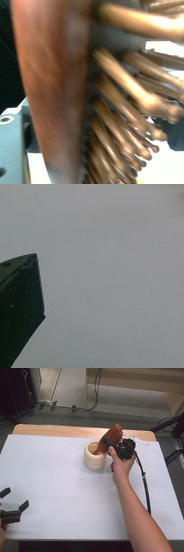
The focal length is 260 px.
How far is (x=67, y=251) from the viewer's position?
0.263 m

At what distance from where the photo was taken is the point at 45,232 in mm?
292

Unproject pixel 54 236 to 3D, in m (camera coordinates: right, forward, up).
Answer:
(-0.038, 0.286, 0.042)

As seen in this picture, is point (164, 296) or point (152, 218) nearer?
point (164, 296)

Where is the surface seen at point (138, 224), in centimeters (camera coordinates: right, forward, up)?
(5.7, 31.2, 6.3)

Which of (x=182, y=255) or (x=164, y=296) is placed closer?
(x=164, y=296)

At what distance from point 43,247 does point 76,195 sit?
0.470 ft

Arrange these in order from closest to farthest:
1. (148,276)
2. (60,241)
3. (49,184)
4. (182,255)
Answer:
(148,276), (182,255), (60,241), (49,184)

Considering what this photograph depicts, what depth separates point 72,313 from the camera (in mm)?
200

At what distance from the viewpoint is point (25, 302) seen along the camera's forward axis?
3.47 inches

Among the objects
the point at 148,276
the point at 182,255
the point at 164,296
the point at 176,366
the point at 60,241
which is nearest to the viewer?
the point at 176,366

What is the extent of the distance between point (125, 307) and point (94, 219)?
0.492 feet

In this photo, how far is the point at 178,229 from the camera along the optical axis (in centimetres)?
30.5

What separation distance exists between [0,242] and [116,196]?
182 mm

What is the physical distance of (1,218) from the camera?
31.6cm

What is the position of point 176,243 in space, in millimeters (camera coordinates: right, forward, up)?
(93, 277, 36)

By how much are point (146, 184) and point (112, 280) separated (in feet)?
0.879

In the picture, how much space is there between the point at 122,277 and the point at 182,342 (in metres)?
0.080

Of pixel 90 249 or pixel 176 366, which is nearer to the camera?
pixel 176 366

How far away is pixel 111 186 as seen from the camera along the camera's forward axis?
1.355 ft

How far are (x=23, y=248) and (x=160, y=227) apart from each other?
6.10 inches

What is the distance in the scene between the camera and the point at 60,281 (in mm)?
227

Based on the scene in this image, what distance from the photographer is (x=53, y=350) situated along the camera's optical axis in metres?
0.176
